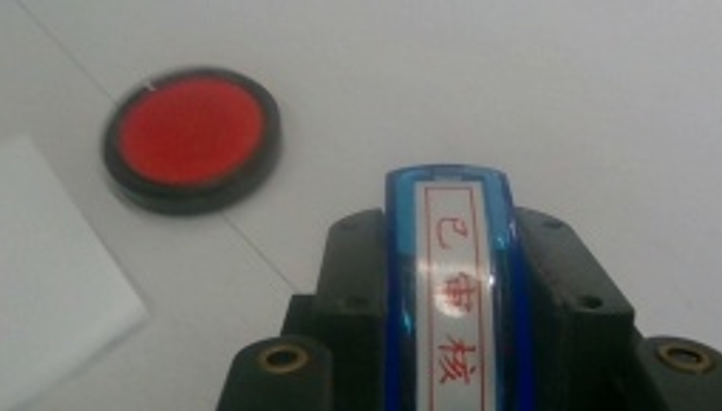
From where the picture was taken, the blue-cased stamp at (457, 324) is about 3.3 in away.
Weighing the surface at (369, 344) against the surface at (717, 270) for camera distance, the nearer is the surface at (369, 344).
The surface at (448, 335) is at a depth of 3.2 in.
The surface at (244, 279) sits 8.6 in from the camera.
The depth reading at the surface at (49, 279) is 8.7 in.
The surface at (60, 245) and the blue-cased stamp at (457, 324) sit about 7.5 in from each other.
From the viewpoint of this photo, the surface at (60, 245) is 9.0 in away.
